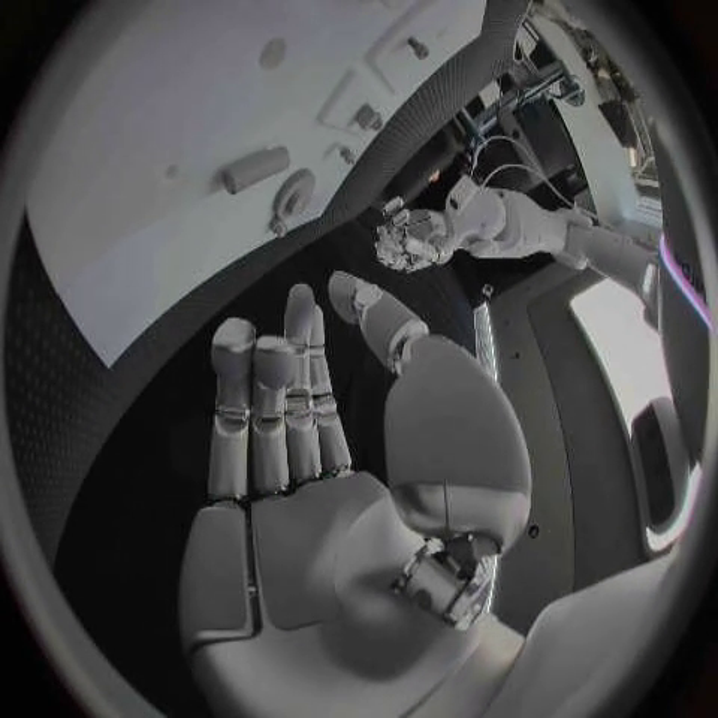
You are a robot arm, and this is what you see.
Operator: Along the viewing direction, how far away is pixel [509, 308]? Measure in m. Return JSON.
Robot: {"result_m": 2.143}
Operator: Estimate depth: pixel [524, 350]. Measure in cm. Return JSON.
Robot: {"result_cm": 175.5}
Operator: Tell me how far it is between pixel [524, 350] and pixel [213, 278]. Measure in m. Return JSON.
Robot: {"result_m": 2.575}
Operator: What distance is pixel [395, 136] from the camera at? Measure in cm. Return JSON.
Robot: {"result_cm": 30.3}
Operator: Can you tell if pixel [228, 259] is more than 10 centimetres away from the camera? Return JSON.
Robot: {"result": true}
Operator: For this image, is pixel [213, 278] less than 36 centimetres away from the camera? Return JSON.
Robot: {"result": true}
